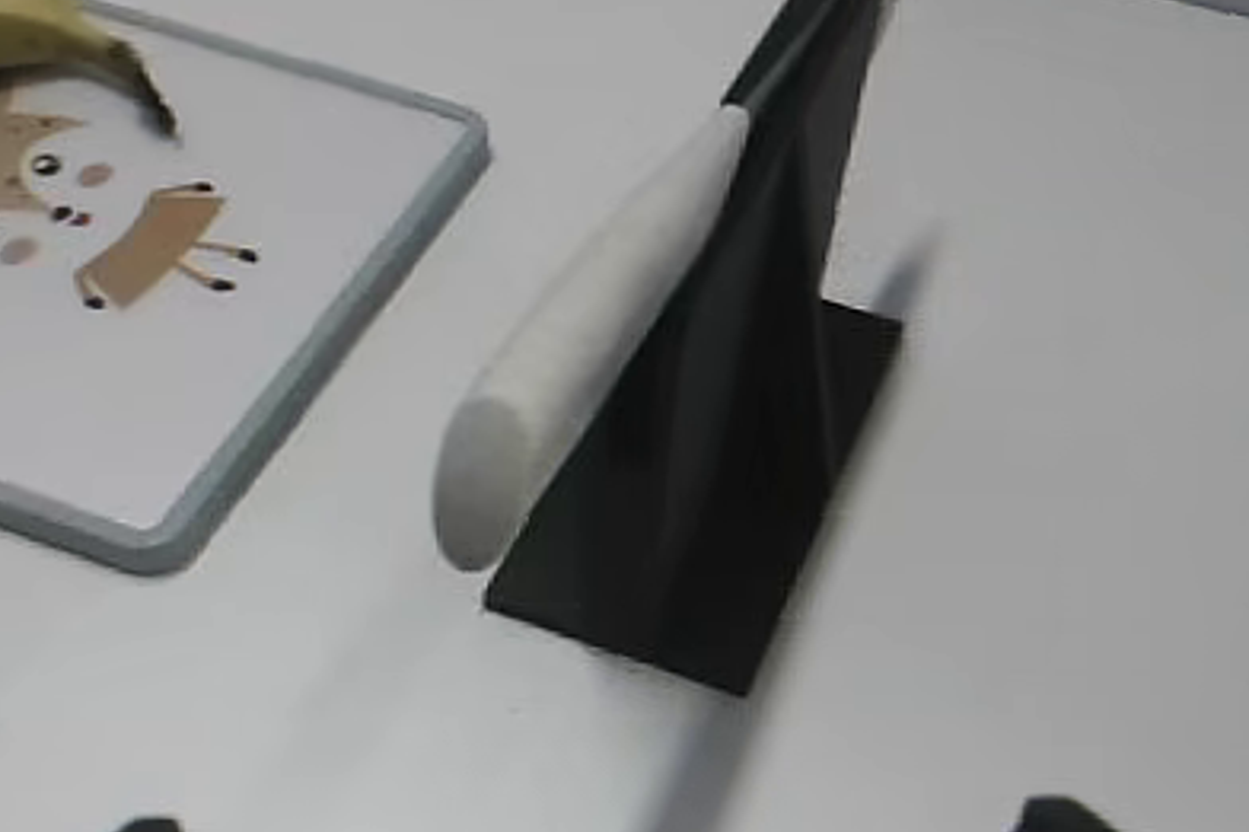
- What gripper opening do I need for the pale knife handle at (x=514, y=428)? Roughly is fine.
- 2 centimeters
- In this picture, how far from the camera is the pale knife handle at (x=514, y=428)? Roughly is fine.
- 28 centimeters
